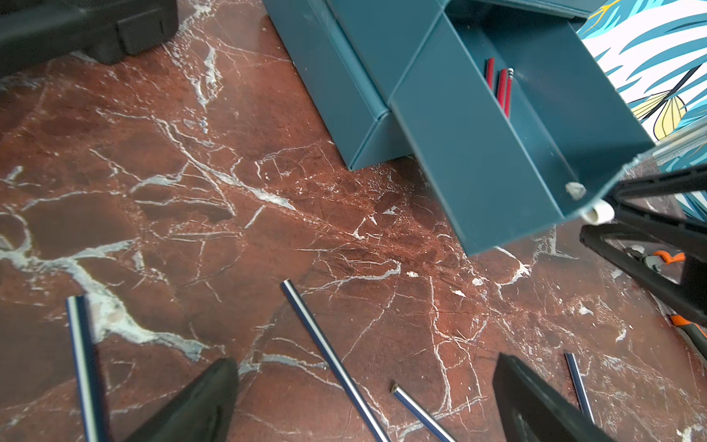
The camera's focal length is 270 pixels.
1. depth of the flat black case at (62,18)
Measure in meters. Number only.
0.162
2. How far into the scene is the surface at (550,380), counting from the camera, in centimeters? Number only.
24.6
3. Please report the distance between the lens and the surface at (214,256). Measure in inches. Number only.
7.2
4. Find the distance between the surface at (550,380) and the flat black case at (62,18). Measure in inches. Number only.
17.2
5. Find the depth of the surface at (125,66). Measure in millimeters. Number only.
211
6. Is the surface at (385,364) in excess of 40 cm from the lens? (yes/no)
No
